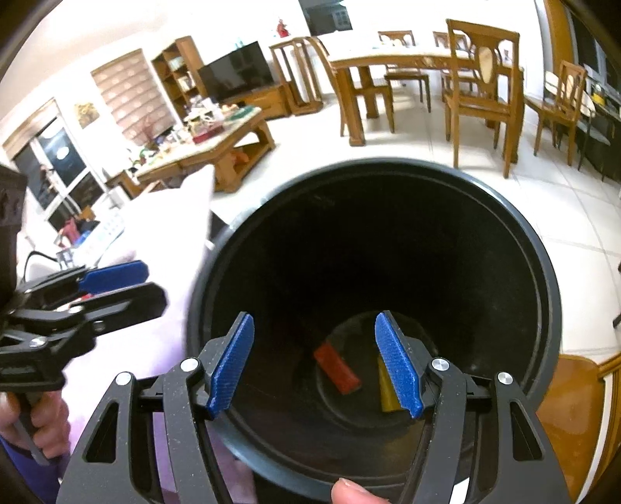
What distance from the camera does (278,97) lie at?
256.1 cm

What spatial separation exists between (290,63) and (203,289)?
135.27 inches

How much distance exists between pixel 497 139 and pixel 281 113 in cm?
256.0

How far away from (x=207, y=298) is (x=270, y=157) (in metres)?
2.10

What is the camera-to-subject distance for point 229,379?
0.08 m

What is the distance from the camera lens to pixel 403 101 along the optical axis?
7.606 ft

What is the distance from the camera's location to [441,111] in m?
1.98

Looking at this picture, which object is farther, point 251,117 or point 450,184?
point 251,117

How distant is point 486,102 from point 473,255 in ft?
4.95

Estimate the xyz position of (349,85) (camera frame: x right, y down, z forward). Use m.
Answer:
(0.270, -1.260, 1.376)

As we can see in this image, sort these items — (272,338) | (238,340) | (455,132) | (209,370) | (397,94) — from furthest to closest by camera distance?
(397,94) > (455,132) > (272,338) > (238,340) > (209,370)

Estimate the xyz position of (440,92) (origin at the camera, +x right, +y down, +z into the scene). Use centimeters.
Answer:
(164.0, -214.5, 216.9)

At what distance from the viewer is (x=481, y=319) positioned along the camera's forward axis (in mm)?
182

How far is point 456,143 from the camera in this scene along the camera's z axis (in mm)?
1202

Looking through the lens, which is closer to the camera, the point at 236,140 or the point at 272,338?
the point at 272,338

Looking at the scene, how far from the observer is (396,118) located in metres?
2.01

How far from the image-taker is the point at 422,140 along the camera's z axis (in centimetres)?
164.3
